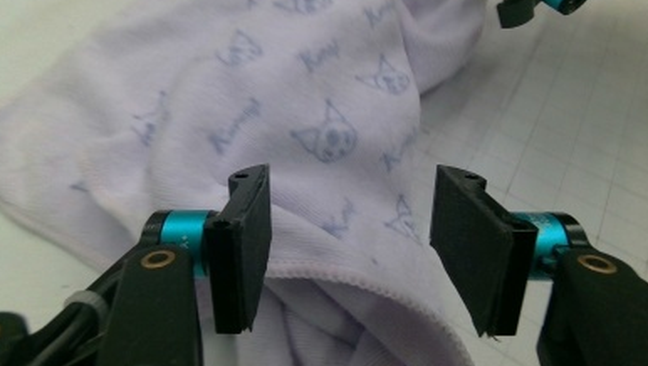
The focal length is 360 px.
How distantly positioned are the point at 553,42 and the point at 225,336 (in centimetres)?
30.0

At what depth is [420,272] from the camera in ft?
0.531

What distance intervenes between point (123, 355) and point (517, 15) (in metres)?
0.215

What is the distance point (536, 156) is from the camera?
0.710 ft

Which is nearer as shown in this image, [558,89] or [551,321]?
[551,321]

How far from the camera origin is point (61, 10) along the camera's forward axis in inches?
10.56

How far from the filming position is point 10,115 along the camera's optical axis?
21.4 centimetres

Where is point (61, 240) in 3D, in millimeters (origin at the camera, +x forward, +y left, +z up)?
(175, 129, -29)

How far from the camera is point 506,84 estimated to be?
24.8 centimetres

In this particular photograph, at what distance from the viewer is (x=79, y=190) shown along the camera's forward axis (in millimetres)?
190

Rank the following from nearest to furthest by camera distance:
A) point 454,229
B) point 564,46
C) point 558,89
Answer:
point 454,229 → point 558,89 → point 564,46

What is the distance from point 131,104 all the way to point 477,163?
0.697 ft

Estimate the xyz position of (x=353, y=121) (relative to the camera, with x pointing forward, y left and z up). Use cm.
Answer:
(16.9, -1.4, 2.9)

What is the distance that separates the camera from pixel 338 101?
17.3 cm

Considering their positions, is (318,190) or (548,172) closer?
(318,190)

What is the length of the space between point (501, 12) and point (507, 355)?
0.165 m

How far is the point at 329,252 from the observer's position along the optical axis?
120mm

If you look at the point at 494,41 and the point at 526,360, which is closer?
the point at 526,360

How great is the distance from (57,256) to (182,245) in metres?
0.138

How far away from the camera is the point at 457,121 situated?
22.8cm

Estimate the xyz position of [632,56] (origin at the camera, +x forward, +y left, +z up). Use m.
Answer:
(0.270, -0.228, 0.094)

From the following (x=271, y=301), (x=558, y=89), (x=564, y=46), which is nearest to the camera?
(x=271, y=301)

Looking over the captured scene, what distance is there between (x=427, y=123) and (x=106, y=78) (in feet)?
0.688
